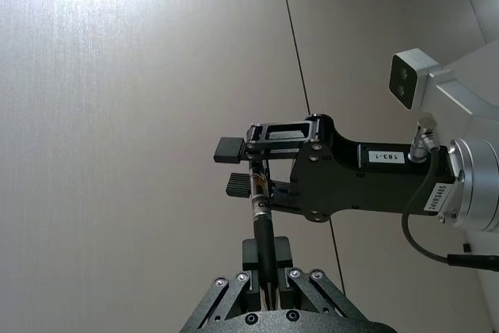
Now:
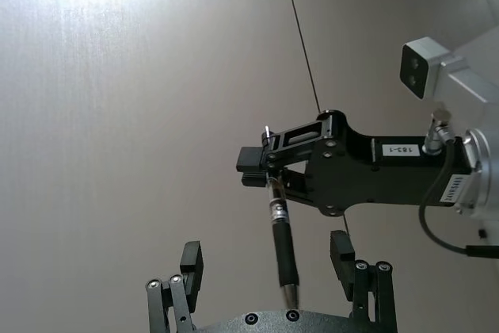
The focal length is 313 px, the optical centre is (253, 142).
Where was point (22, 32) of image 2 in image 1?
[13, 25]
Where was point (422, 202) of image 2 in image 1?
[405, 210]
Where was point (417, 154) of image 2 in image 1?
[402, 161]
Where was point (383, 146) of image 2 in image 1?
[369, 152]
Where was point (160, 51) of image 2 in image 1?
[153, 51]
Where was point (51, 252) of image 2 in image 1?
[30, 249]
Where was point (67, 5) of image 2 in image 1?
[61, 1]
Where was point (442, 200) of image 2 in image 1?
[426, 208]
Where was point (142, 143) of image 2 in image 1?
[131, 142]
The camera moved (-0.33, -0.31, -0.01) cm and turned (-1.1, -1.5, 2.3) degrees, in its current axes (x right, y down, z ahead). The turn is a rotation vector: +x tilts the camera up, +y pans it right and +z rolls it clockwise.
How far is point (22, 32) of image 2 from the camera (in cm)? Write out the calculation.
In image 1: (13, 25)
Lens distortion: small
With the camera's turn undone = (13, 25) rotated by (1.1, 1.5, -2.3) degrees = (20, 30)
Parallax in x = 20 - 22 = -2 px, too small to triangulate
Depth by eye ≈ 37.6 cm
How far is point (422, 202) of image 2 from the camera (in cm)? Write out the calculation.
In image 1: (405, 210)
Lens distortion: small
With the camera's turn undone = (405, 210) rotated by (1.1, 1.5, -2.3) degrees = (417, 198)
Parallax in x = 417 - 422 = -5 px, too small to triangulate
Depth by eye ≈ 22.6 cm
